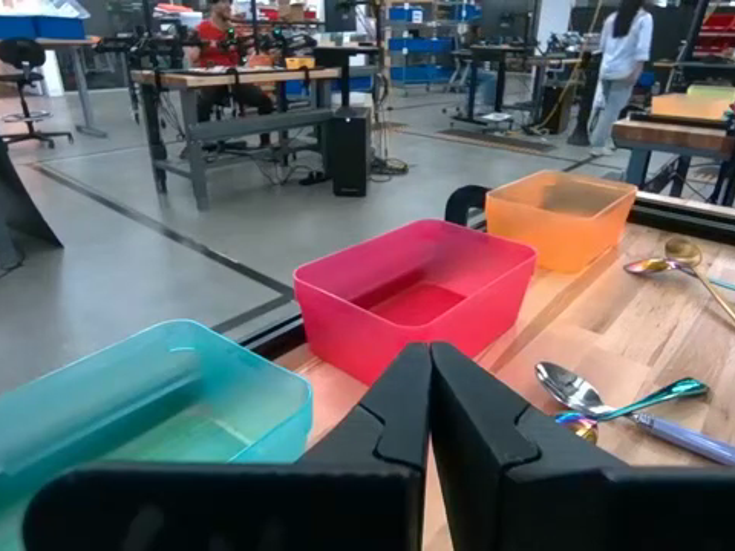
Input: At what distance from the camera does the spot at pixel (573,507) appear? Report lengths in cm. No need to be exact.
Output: approx. 4 cm
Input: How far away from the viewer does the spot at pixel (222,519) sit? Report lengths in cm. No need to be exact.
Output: approx. 3 cm
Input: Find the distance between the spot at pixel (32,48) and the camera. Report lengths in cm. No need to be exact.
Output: approx. 366 cm
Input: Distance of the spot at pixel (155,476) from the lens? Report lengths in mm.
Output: approx. 35 mm
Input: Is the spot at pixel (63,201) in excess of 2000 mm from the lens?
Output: yes
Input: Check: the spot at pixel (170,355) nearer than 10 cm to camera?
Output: no
